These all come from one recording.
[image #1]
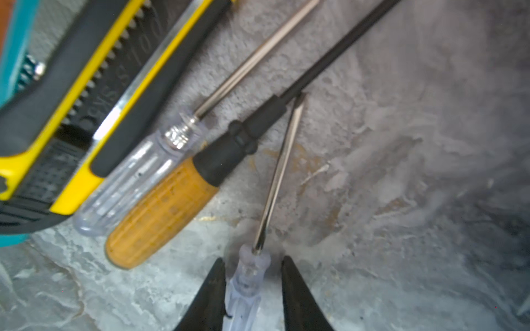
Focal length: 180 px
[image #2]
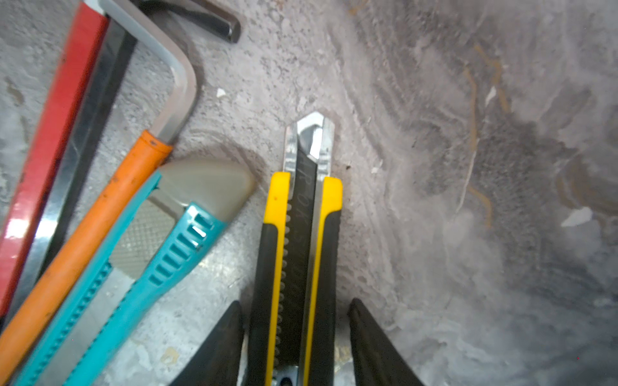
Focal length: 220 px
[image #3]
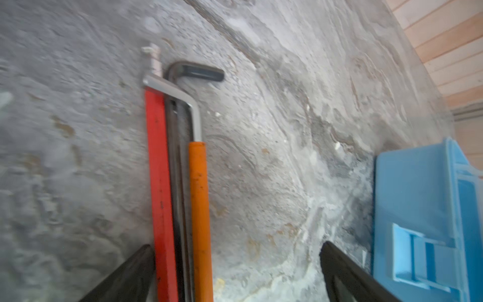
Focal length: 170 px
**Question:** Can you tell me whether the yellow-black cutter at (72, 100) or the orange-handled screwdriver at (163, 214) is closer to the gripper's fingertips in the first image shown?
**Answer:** orange-handled screwdriver

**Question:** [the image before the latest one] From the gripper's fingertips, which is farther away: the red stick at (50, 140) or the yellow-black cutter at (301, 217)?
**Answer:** red stick

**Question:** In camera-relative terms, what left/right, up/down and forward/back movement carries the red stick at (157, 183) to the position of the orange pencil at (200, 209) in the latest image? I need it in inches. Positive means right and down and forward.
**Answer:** [+1.0, +0.7, +0.3]

